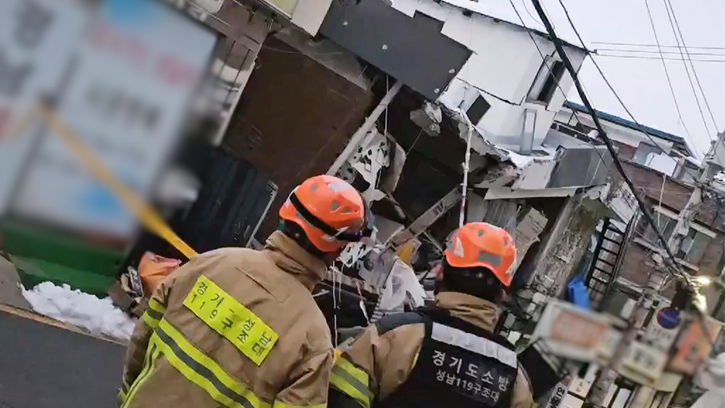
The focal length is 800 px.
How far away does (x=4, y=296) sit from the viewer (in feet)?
17.7

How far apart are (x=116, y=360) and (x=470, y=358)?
4.12 metres

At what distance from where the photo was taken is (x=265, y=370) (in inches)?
90.3

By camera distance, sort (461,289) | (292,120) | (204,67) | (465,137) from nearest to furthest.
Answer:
(204,67) → (461,289) → (292,120) → (465,137)

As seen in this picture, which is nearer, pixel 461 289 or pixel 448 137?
pixel 461 289

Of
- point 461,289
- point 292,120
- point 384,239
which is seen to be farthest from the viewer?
point 384,239

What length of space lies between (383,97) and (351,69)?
1049mm

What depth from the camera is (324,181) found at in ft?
7.25

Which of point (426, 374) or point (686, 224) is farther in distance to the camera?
point (426, 374)

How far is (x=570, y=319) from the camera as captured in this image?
2.51 ft

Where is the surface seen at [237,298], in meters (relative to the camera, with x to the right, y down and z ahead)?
(-0.37, 0.28, 2.33)

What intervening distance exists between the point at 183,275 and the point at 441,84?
10.4 feet

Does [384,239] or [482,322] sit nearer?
[482,322]

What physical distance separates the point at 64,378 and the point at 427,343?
3.52 m

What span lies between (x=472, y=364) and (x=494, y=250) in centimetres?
55

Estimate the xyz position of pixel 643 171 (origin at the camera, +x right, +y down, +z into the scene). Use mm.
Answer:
(449, -51, 1273)

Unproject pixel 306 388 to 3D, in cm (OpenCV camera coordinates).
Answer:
(-16, 53, 229)

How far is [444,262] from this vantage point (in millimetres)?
2115

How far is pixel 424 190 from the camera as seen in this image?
7152 mm

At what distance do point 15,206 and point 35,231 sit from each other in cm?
3

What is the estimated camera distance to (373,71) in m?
4.25

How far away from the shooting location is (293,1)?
248 cm

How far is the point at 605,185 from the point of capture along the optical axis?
139 centimetres
